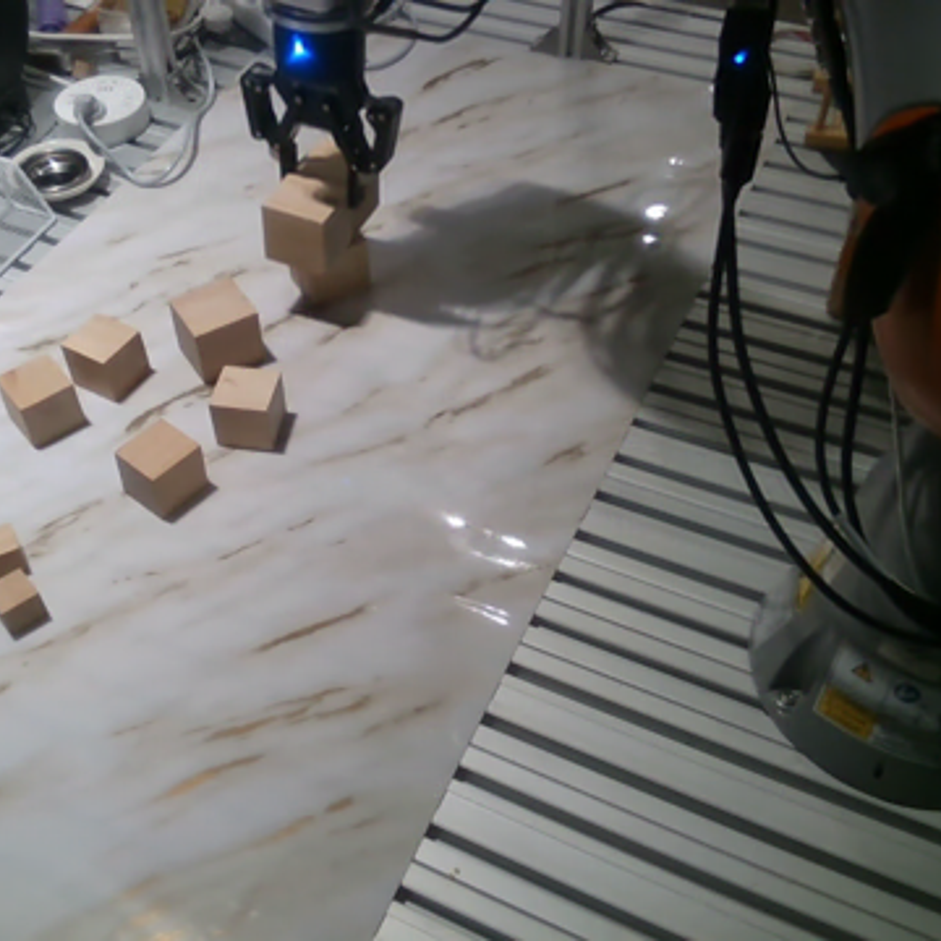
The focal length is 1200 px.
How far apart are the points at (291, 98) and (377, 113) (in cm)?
7.6
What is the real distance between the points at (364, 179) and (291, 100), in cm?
9.1
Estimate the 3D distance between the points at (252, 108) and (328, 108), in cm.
8.1
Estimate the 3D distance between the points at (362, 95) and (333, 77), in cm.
3.8
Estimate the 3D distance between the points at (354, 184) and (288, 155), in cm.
6.9
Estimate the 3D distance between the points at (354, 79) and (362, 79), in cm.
1.2
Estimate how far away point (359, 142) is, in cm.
103.5
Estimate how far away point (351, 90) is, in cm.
98.1
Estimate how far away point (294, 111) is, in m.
1.01
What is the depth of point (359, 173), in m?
1.04
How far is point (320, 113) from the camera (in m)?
1.01
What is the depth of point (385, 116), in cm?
98.1
